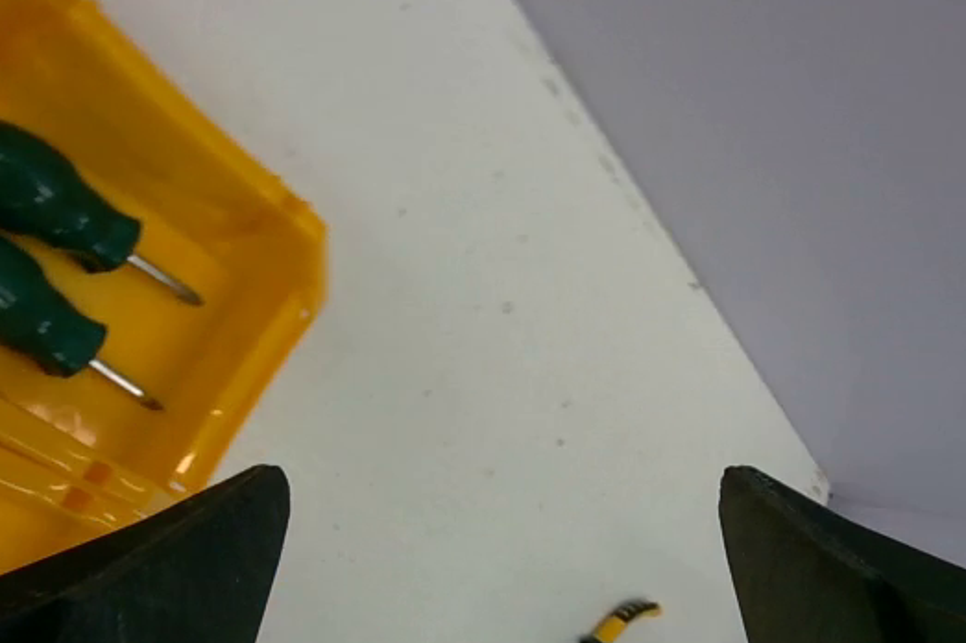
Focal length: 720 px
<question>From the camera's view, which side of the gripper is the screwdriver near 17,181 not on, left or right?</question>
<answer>Right.</answer>
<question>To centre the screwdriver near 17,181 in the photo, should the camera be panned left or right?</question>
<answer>Left.</answer>
